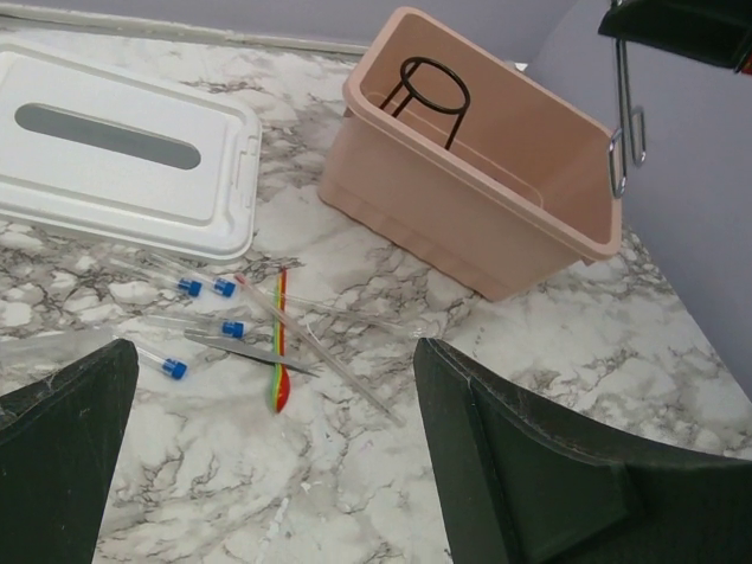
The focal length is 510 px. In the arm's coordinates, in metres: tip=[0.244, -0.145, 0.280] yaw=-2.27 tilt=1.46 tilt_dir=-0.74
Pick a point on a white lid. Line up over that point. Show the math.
White lid: pixel (70, 143)
Going straight down, the gripper lands at: (162, 510)
Error right in the picture ≈ -0.129 m
Error up in the picture ≈ 0.304 m
Picture right, in the arm's axes = (cos(yaw), sin(yaw)) = (cos(-2.27), sin(-2.27)) = (-0.644, -0.765)
Picture up, in the arm's axes = (-sin(yaw), cos(yaw)) = (0.765, -0.644)
Move = error right × picture right + error up × picture up = -0.129 × (-0.644, -0.765) + 0.304 × (0.765, -0.644) = (0.316, -0.097) m
Goal = tip + move = (0.244, -0.145) + (0.316, -0.097) = (0.560, -0.242) m
Distance to move = √(0.316² + (-0.097)²) = 0.331 m
Already lined up (within 0.02 m)? 0.331 ≥ 0.02, so no
